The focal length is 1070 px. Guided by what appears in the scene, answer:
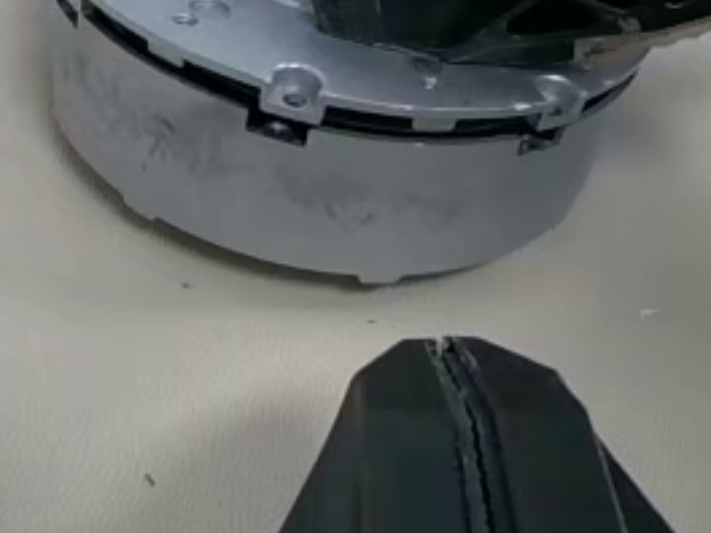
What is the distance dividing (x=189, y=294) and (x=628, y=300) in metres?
0.07

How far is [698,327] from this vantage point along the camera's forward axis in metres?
0.16

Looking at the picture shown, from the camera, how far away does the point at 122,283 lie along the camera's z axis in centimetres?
14.3

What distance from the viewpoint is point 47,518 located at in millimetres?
117

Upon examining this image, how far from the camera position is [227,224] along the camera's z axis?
145 millimetres

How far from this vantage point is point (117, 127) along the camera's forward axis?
0.472 ft

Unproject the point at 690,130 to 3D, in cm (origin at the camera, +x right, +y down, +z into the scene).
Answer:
(6.2, -2.5, 19.5)

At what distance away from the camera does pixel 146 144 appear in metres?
0.14

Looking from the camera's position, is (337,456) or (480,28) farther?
(480,28)

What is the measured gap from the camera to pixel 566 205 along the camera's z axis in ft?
0.53

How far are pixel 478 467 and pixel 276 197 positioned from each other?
7.5 cm

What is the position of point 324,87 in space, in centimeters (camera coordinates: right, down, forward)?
(-0.4, -2.2, 12.8)

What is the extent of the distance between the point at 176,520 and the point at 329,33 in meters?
0.06

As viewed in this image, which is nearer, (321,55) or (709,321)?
(321,55)

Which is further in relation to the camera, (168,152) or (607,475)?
(168,152)

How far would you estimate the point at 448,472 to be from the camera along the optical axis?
0.07m

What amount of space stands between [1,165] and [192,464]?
0.06 m
